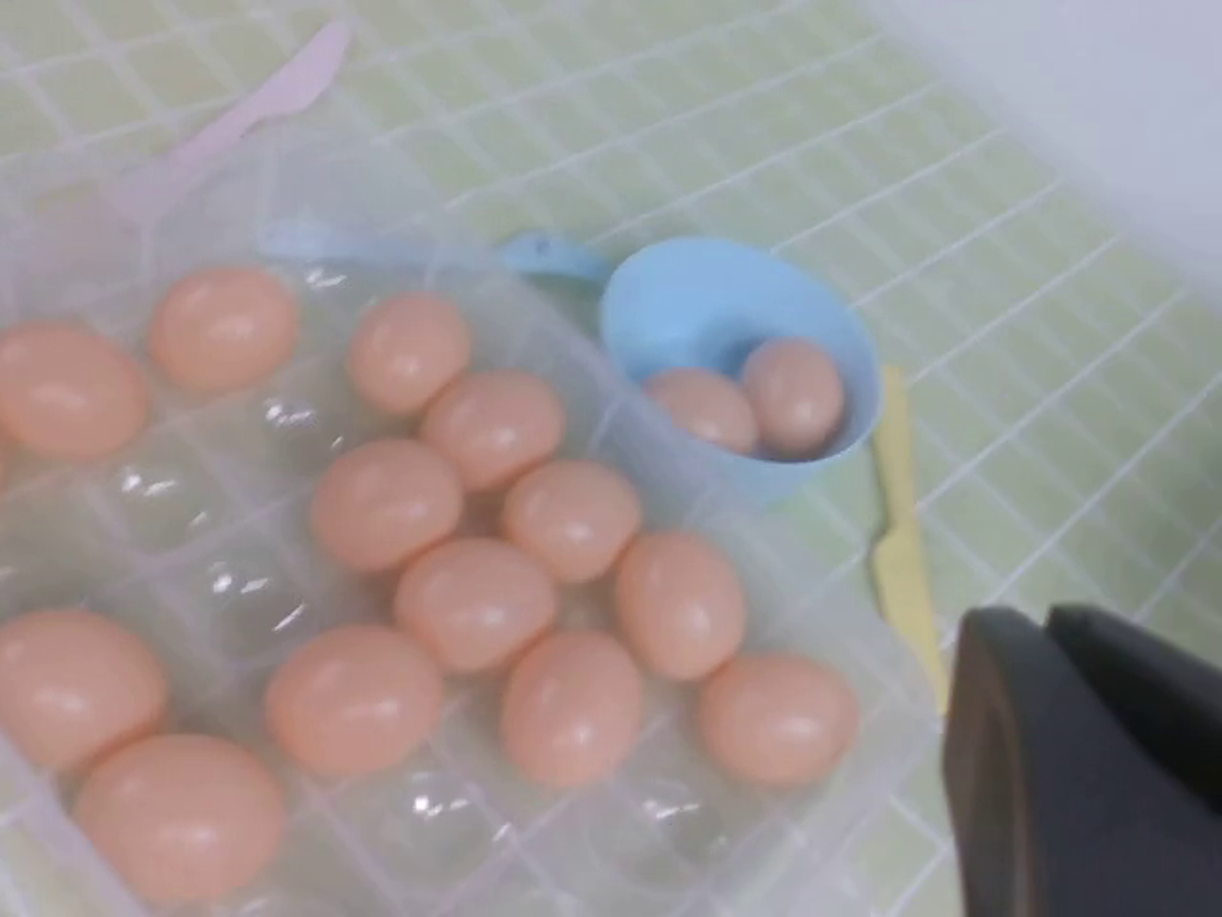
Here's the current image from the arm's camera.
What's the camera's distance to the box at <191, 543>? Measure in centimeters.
Somewhere near 39.0cm.

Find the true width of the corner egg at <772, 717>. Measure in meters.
Best guess: 0.053m.

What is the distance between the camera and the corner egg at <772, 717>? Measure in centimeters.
Around 38.0cm.

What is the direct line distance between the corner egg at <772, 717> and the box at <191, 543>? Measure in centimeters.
Roughly 20.2cm in a straight line.

